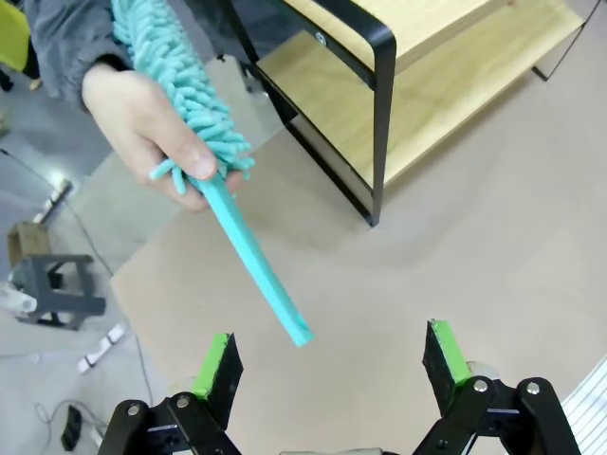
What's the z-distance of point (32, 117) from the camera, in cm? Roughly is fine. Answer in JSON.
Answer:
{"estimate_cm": 195}
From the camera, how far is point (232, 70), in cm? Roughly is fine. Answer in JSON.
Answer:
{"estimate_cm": 153}
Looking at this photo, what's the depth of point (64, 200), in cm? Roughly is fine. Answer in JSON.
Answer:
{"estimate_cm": 171}
